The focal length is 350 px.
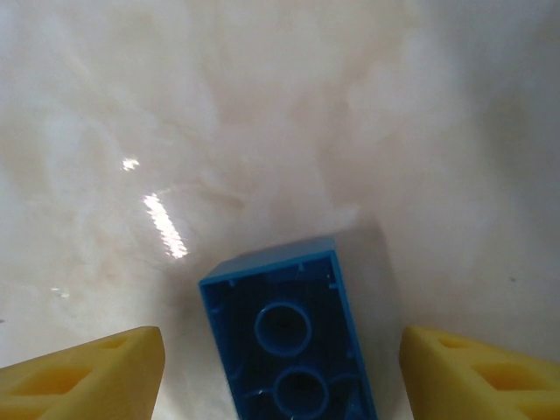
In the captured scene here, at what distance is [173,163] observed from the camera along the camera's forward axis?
9.9cm

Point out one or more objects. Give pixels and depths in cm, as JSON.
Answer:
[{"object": "loose blue brick", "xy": [289, 342], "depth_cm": 8.2}, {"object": "table", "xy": [263, 131], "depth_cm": 9.5}]

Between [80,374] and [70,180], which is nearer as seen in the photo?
[80,374]

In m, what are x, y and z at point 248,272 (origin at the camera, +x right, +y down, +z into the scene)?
(-0.007, 0.013, 0.079)

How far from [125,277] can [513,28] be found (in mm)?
126

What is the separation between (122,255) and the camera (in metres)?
0.105

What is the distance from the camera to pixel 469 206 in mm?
91

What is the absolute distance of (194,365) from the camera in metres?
0.106

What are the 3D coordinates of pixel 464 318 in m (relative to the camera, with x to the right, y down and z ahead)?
(0.051, 0.029, 0.094)

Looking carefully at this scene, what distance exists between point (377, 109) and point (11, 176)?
0.112 m

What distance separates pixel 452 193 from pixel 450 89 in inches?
1.06

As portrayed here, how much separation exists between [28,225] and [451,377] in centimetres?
12.4

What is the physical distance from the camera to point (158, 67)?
0.097 meters

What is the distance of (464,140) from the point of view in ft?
0.292

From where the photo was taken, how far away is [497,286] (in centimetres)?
9.2

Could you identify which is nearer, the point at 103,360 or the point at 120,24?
the point at 103,360

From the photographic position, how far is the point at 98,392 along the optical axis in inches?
2.46
